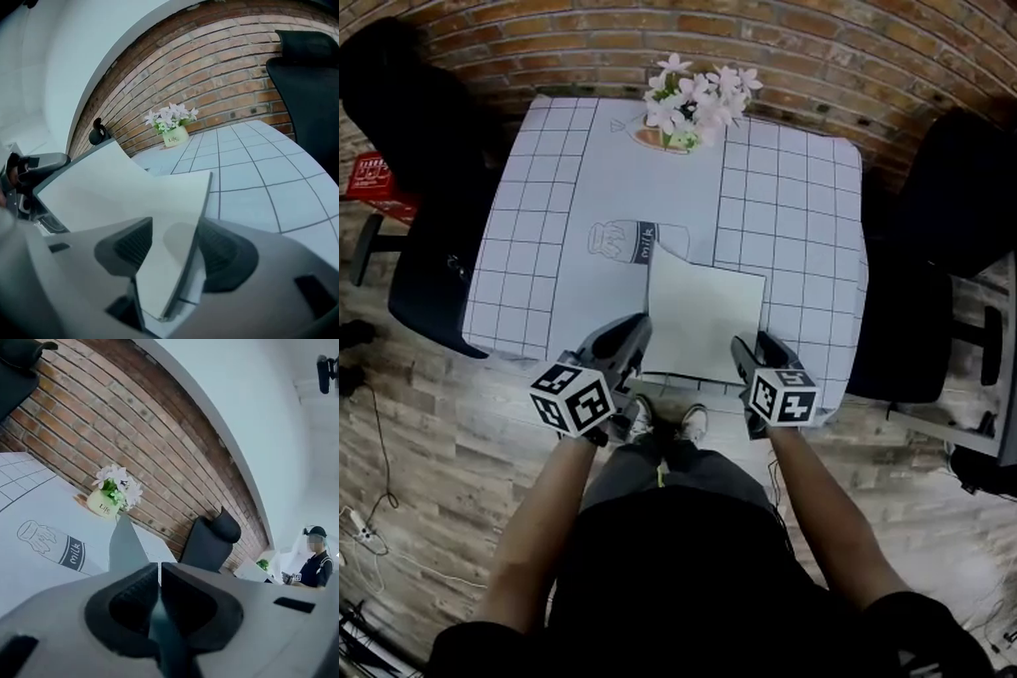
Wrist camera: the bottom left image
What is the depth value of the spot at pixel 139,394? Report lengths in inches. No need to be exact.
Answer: 18 inches.
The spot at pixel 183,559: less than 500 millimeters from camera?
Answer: No.
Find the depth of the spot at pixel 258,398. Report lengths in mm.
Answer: 569 millimeters.
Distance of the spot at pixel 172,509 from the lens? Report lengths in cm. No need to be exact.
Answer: 76 centimeters.
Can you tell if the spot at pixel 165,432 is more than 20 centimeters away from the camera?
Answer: Yes.
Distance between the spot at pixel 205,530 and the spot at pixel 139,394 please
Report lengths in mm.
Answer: 841 millimeters.
